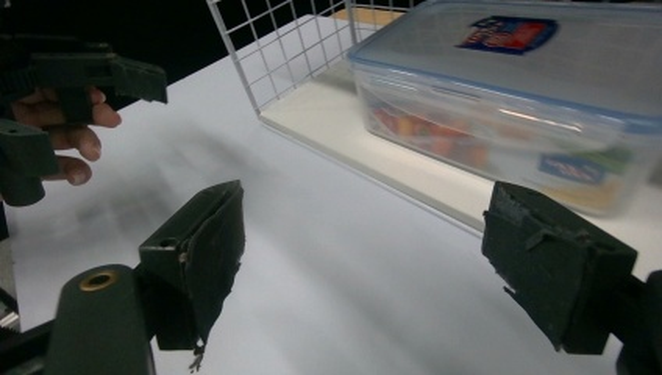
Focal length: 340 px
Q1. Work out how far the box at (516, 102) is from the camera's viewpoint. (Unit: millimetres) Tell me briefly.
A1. Around 170 millimeters.

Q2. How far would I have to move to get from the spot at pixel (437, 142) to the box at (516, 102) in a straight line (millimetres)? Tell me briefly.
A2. About 66 millimeters.

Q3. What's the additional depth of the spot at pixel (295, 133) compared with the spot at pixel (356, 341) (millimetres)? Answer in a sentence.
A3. The spot at pixel (295, 133) is farther by 134 millimeters.

